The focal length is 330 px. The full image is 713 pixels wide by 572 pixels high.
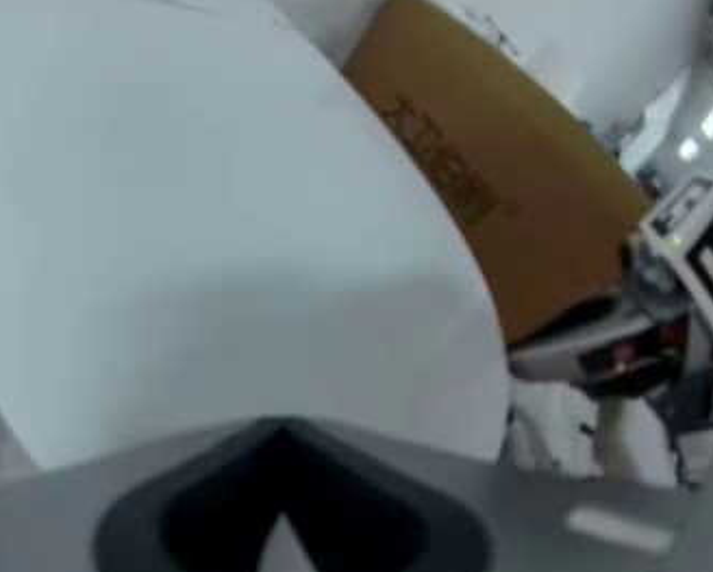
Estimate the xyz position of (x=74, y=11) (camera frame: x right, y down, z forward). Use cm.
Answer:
(-21.8, -22.8, 14.9)

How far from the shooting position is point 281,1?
54.2 centimetres

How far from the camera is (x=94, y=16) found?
0.162 metres

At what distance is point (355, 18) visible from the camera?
0.672 meters

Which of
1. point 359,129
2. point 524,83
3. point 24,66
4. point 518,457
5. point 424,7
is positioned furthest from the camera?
point 518,457

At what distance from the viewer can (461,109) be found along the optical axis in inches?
23.57

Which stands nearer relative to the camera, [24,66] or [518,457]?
[24,66]

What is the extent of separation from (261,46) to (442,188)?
46.0 cm

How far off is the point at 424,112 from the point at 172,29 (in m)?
0.551

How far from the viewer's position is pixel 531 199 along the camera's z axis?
1.819 ft

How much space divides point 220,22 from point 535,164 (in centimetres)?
53.2

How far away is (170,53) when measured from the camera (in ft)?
0.639

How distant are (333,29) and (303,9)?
0.105 metres

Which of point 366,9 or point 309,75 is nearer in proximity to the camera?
point 309,75

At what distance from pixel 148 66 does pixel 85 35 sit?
0.201 ft

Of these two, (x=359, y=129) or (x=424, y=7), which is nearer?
(x=359, y=129)

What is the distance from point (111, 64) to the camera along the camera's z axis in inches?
5.90

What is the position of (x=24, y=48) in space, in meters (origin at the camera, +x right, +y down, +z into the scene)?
(-0.202, -0.153, 0.108)

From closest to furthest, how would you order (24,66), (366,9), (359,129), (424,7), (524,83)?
(24,66) < (359,129) < (524,83) < (424,7) < (366,9)

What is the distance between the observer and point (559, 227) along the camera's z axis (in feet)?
1.748

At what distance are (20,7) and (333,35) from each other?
2.410 feet

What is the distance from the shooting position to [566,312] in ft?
0.839

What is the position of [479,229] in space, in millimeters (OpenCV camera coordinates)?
(238, -105, 629)
